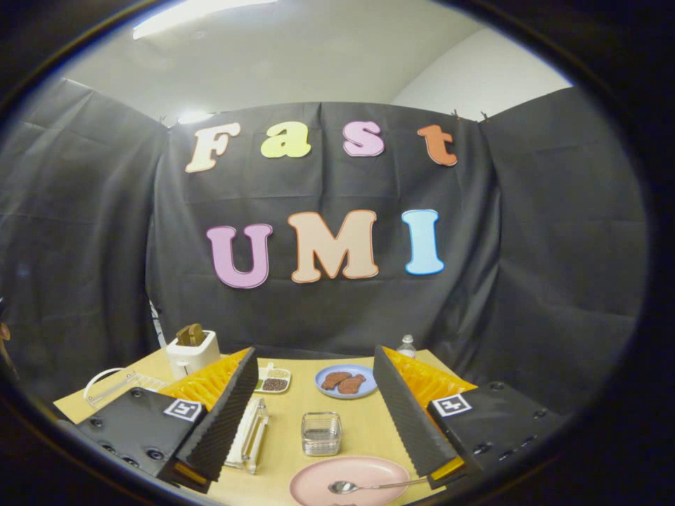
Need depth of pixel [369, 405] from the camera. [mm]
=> 480 millimeters.
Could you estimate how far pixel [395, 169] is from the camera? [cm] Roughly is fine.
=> 94 centimeters.
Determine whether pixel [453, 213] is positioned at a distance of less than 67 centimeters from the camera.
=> No.
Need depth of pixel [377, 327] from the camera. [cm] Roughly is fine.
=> 88 centimeters.
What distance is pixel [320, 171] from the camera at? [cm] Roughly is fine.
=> 95 centimeters.
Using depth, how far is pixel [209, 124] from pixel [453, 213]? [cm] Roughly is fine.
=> 133 centimeters.
